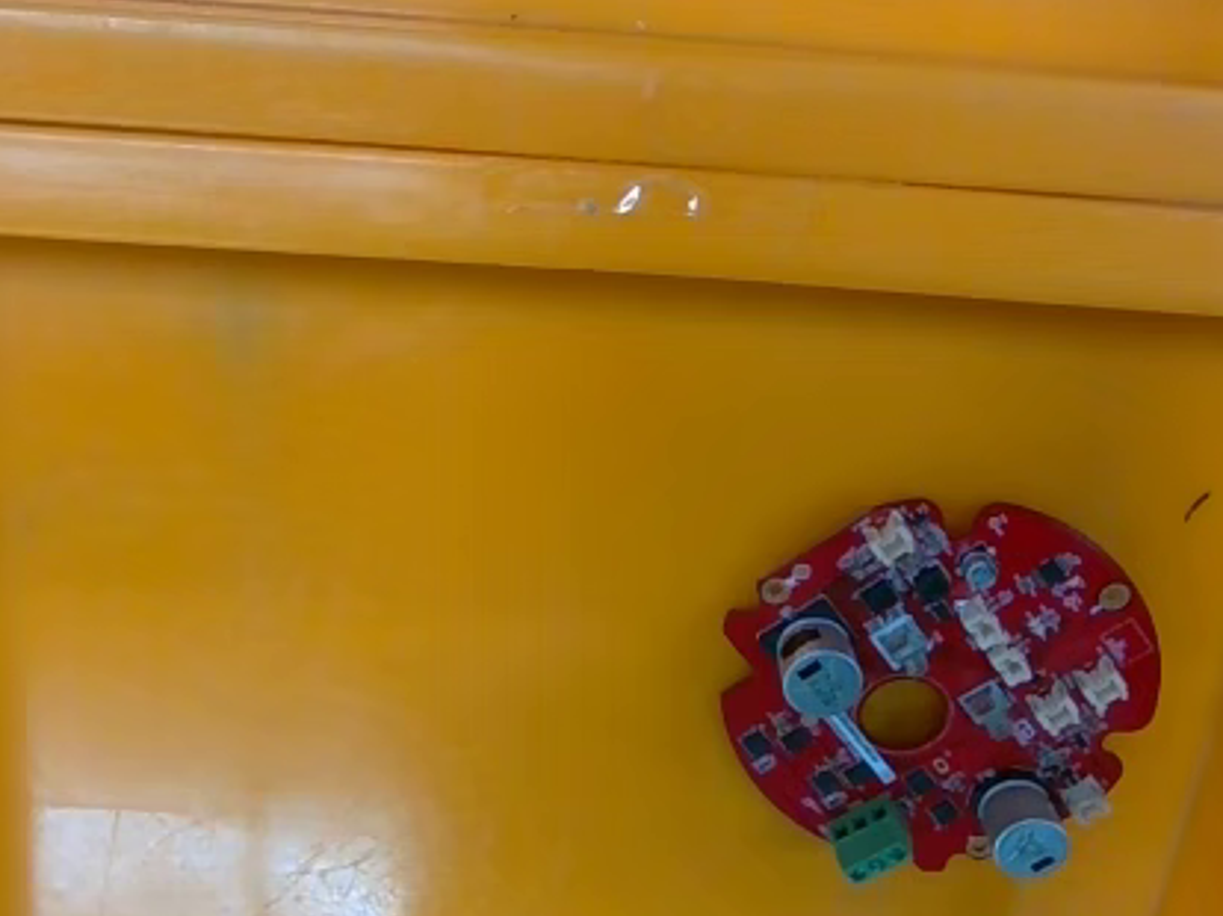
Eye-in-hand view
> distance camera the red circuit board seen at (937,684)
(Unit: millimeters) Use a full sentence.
The distance from the camera to the red circuit board seen at (937,684) is 253 millimeters.
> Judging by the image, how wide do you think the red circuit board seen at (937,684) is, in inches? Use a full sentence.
A grasp on the red circuit board seen at (937,684) requires a jaw opening of about 3.6 inches.
